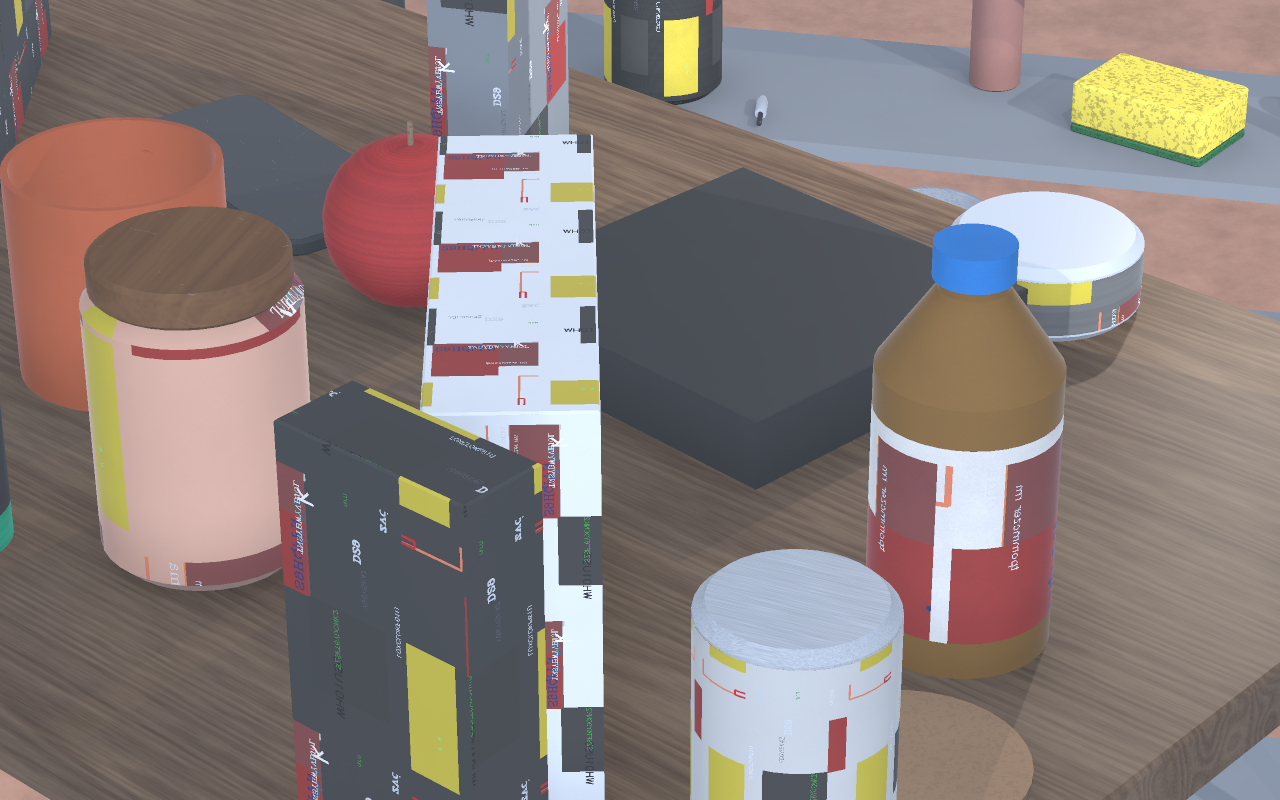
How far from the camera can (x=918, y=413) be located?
3.845 ft

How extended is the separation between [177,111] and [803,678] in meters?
0.738

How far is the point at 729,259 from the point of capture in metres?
1.444

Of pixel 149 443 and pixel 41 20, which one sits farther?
pixel 41 20

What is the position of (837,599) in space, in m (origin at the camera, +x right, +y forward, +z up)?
(0.061, 1.039, -0.062)

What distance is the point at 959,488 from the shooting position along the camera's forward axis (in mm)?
1180

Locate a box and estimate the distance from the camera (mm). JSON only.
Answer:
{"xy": [750, 322], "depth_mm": 1393}

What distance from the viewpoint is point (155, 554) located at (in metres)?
1.261

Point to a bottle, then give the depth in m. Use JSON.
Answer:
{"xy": [967, 464], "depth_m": 1.175}

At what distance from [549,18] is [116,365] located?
38.5 centimetres

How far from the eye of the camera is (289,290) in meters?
1.246

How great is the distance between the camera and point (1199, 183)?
7.734 ft

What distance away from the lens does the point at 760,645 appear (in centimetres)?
101.7

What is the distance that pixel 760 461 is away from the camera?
133.1 centimetres

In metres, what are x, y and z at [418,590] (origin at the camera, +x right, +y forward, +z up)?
(-0.067, 1.020, -0.058)

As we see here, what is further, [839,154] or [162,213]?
[839,154]

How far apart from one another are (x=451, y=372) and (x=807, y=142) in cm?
135.3

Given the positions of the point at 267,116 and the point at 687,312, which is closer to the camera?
the point at 687,312

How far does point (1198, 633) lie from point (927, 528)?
0.409ft
